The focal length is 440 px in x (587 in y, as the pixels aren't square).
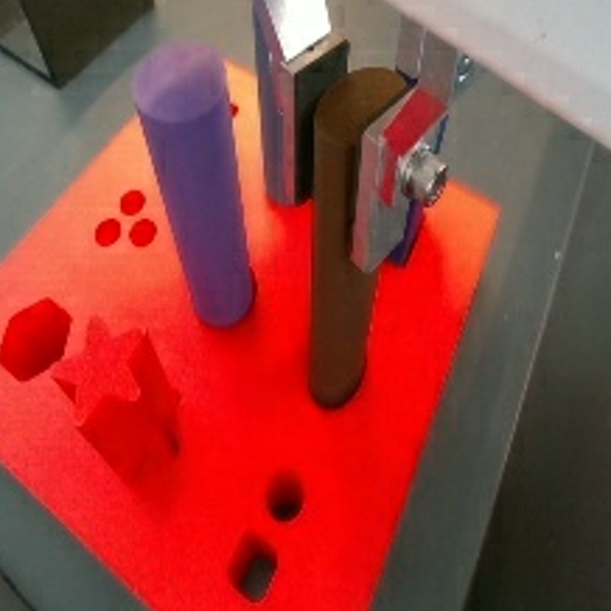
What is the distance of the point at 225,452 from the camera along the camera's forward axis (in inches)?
7.96

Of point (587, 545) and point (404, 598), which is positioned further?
point (404, 598)

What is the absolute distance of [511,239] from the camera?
32.1cm

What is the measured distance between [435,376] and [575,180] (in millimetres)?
225

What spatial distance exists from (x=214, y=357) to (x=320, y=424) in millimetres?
59

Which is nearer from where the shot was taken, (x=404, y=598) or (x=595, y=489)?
(x=595, y=489)

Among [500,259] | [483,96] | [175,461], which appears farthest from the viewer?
[483,96]

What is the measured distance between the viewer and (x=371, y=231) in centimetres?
12.7

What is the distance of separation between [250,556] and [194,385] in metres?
0.07

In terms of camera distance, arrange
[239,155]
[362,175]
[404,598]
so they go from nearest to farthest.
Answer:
[362,175], [404,598], [239,155]

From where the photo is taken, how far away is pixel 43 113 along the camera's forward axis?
1.195 ft

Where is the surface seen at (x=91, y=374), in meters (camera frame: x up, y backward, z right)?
(-0.019, -0.160, -0.078)

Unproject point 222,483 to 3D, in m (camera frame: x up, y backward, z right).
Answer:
(-0.059, -0.196, -0.037)

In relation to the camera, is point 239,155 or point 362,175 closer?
point 362,175

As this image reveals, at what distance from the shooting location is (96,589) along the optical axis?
22.0 centimetres

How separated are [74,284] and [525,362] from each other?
0.892 ft

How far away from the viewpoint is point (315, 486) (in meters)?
0.20

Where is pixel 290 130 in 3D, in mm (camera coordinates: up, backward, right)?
(39, -131, -5)

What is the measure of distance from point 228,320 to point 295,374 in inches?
1.57

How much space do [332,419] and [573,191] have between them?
0.26m

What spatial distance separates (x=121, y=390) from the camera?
6.22 inches

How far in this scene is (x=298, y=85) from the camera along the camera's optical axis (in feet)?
0.40

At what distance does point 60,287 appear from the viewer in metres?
0.23
